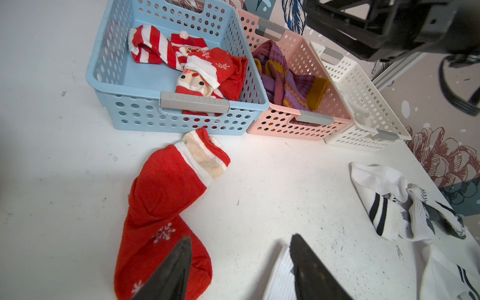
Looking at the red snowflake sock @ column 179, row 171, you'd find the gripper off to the right in this shot.
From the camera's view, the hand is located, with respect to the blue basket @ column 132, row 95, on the right.
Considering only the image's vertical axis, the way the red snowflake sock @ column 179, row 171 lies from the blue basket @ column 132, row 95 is down.
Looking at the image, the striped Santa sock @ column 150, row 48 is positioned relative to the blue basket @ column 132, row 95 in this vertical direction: up.
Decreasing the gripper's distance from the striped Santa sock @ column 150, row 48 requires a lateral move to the left.
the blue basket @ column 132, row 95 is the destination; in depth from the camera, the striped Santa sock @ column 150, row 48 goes closer
